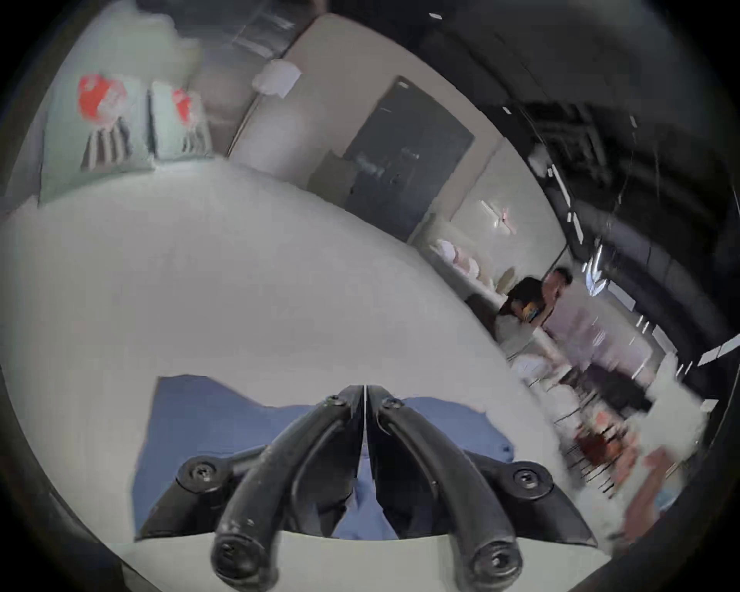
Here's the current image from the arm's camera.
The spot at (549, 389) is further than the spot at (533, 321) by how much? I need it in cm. around 138 cm
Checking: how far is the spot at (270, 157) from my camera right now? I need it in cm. around 212 cm
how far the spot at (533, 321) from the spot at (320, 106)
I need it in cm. around 318 cm
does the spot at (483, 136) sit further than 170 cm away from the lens yes
